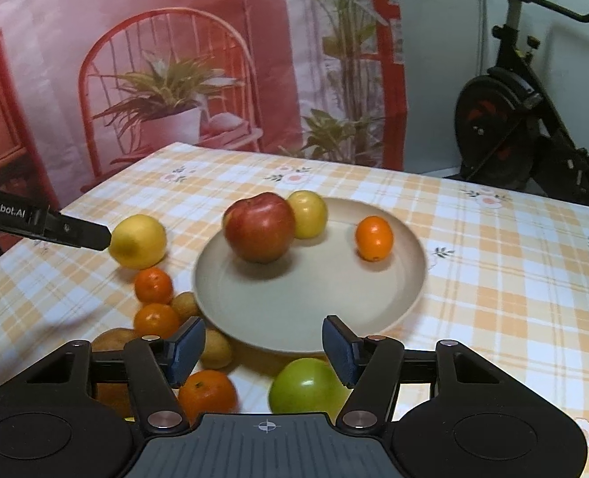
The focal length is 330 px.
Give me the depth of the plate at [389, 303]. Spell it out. ten inches
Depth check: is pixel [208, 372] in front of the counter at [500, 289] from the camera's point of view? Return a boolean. true
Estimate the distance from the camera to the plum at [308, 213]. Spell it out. twelve inches
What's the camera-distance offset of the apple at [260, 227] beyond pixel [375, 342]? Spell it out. seven inches
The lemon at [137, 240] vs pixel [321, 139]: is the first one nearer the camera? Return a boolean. true
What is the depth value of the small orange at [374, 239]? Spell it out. eleven inches
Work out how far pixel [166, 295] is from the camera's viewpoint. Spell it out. ten inches
